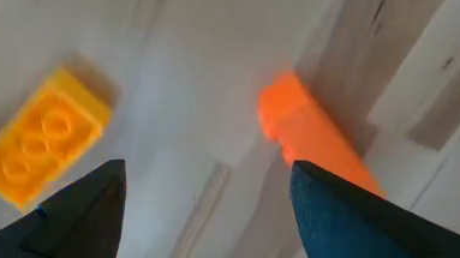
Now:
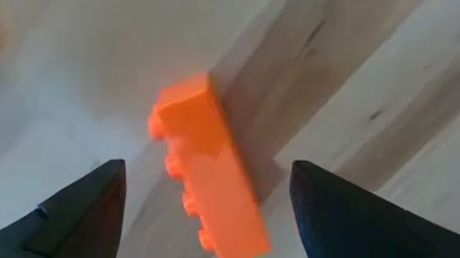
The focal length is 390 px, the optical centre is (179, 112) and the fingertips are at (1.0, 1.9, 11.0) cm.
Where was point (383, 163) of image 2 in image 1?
out of view
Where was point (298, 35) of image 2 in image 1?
[365, 13]
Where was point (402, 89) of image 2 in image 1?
out of view
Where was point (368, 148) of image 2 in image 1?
[446, 91]
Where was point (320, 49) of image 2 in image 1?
[385, 24]
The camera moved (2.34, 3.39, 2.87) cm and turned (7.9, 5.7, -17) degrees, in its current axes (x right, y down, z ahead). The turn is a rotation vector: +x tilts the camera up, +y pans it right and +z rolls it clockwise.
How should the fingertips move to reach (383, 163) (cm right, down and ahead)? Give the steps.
Match in image 1: out of view, so can't triangulate
Depth by eye ~ 16.1 cm
Right of the camera = (x - centre x) * depth / focal length = (383 - 179) * 16.1 / 390 = 8.4 cm
Down from the camera = (y - centre y) * depth / focal length = (163 - 112) * 16.1 / 390 = 2.1 cm
Offset = (right, down, depth) - fingertips = (8.4, 2.1, 16.1) - (1.0, 1.9, 11.0) = (7.4, 0.2, 5.1) cm
Between the fingers? no
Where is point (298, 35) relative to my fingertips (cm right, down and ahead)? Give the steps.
Match in image 1: (365, 13)
Lens distortion: small
With the camera's turn undone = (365, 13) rotated by (-7.9, -5.7, 17) degrees = (329, 120)
Disparity in y = 120 - 35 = 85 px
Pixels from centre = 120 - 112 = 8 px
Depth = (focal length * move down - pixels from centre * move ahead) / disparity = (390 * 3.39 - 8 * 2.87) / 85 = (1322.1 - 22.96) / 85 = 1299.14 / 85 = 15.3 cm
Right of the camera = (x - centre x) * depth / focal length = (298 - 179) * 15.3 / 390 = 4.7 cm
Down from the camera = (y - centre y) * depth / focal length = (35 - 112) * 15.3 / 390 = -3.0 cm
Offset = (right, down, depth) - fingertips = (4.7, -3.0, 15.3) - (1.0, 1.9, 11.0) = (3.7, -4.9, 4.3) cm
Between the fingers? no
